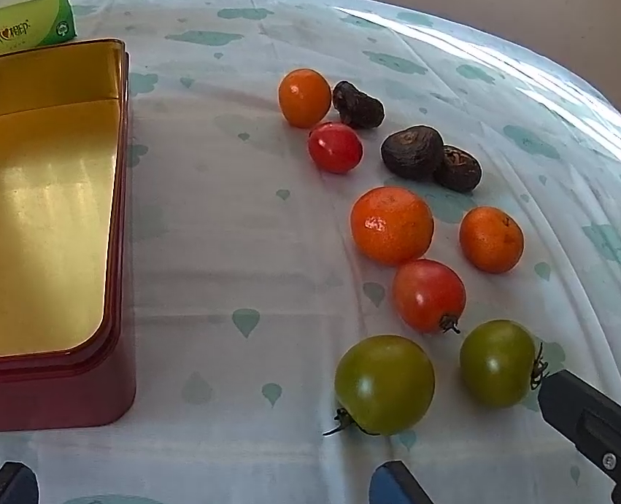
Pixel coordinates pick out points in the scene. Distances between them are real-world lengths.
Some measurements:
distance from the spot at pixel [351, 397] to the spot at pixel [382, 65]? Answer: Roughly 36.4 cm.
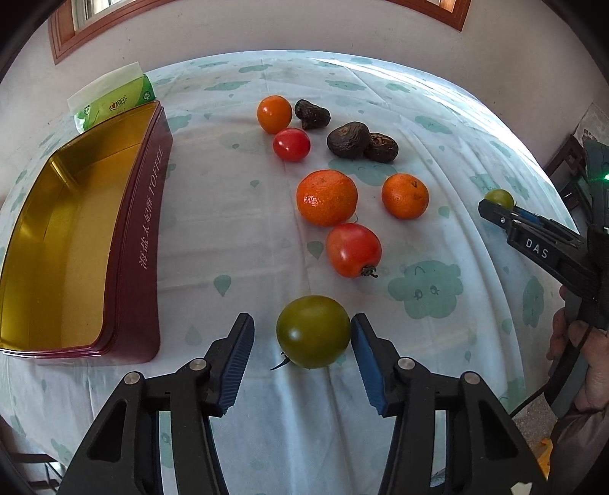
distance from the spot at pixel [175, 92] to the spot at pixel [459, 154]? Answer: Roughly 43.8 cm.
